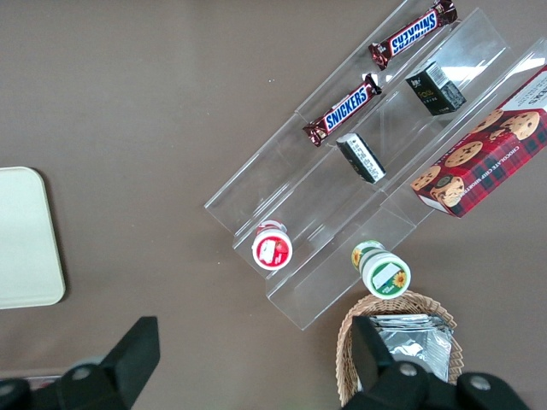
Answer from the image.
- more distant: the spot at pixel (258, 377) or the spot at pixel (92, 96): the spot at pixel (258, 377)
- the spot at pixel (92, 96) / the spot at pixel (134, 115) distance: 0.073 m
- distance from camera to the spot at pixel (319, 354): 0.657 m
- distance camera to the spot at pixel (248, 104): 0.578 m
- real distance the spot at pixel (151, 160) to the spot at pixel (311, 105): 0.291 m
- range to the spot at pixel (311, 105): 0.578 m
